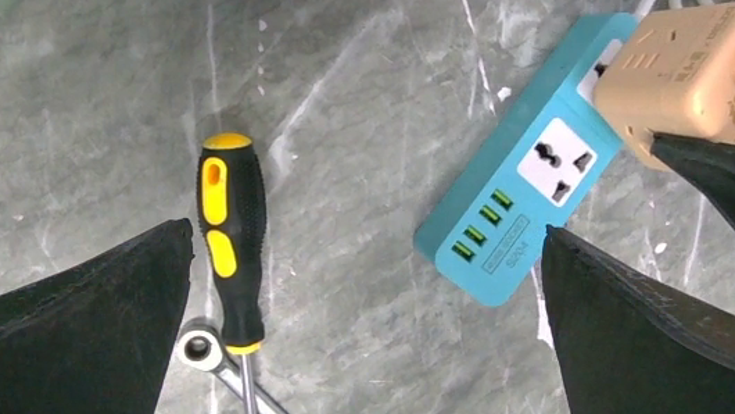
Input: A gripper sweeps horizontally across the image from the right edge to the left edge. Which does it pass first, the blue power strip or the tan cube plug?
Output: The tan cube plug.
Input: Turn the picture upside down. Is the blue power strip now to the right or left of the tan cube plug?
Output: Right.
